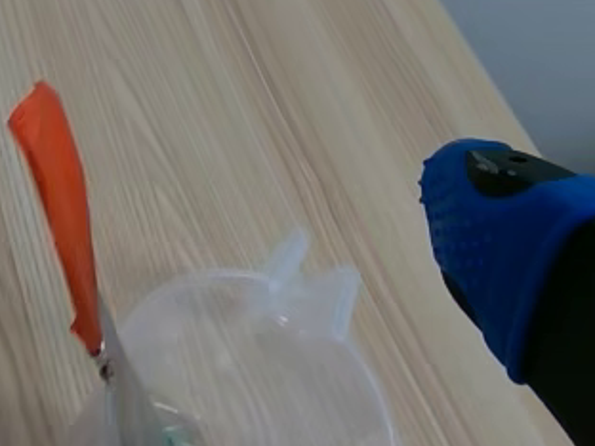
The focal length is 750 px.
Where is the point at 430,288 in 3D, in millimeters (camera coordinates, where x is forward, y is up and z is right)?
(417, -34, 69)

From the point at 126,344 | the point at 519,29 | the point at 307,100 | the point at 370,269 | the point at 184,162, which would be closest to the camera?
the point at 126,344

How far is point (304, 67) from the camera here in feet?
1.50

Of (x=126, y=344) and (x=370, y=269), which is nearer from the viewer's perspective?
(x=126, y=344)

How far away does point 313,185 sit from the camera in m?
0.41

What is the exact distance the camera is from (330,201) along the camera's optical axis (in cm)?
40.8

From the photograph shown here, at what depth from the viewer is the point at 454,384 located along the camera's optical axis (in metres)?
0.39

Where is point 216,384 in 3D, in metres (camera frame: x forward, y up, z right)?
(0.261, -0.055, -0.028)

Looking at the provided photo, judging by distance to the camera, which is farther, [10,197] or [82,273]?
[10,197]

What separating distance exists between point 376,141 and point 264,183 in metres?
0.10

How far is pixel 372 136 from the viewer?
45.8cm

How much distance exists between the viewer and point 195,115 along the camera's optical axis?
15.14 inches

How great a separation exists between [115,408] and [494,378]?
0.855ft

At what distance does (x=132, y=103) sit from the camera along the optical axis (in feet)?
1.20

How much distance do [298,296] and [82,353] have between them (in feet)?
0.31

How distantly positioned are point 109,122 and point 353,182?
14.5 centimetres

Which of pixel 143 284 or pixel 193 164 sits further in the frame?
pixel 193 164

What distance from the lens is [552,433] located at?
1.349 feet

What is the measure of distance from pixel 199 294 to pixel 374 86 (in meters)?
0.29

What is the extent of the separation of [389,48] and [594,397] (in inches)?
17.84

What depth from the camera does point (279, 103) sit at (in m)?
0.43

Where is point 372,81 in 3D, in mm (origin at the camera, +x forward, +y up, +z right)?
(489, 92, 48)

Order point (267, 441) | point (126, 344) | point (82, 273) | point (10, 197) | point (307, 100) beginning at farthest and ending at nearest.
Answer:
point (307, 100) > point (10, 197) > point (267, 441) > point (126, 344) > point (82, 273)
